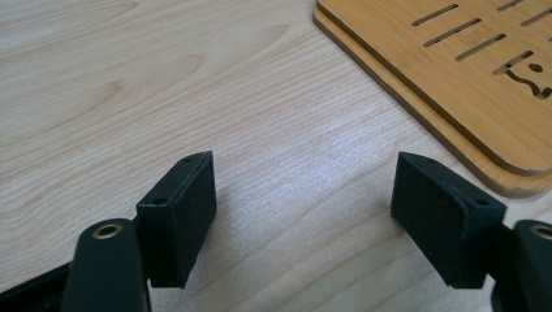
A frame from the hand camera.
(1) how far away is point (249, 70) from the camera in this shot
(Unit: cm) Reply in plain English.
Solution: The camera is separated from point (249, 70) by 14.2 centimeters.
(2) Kindly provide the distance between point (537, 228) and point (350, 63). (Unit: cm) Reply in plain English.
Solution: As the crow flies, point (537, 228) to point (350, 63) is 10.8 centimeters.
(3) Along the viewing direction, how far away is point (251, 251) in cm? Reply in plain English.
Solution: Point (251, 251) is at a depth of 9.9 centimeters.
